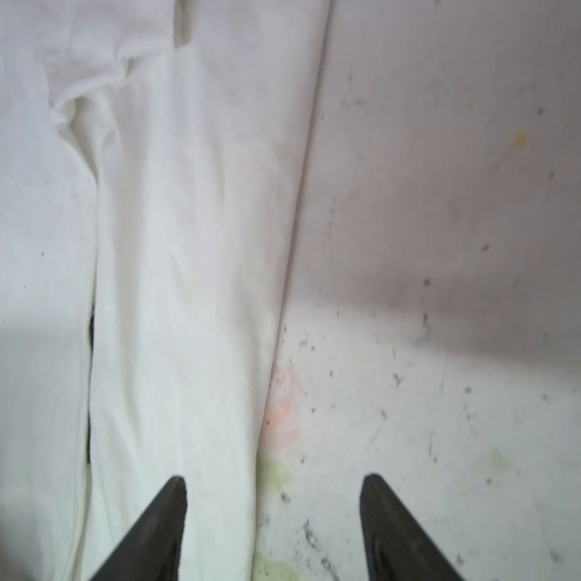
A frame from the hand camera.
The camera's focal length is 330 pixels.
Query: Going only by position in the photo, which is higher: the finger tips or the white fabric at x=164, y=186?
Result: the white fabric at x=164, y=186
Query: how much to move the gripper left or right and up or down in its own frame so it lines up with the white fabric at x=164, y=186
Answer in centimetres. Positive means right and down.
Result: [-5.5, -6.3]
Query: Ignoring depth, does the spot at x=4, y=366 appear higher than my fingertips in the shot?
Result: yes
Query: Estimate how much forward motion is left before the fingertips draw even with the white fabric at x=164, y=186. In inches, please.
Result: 4.7
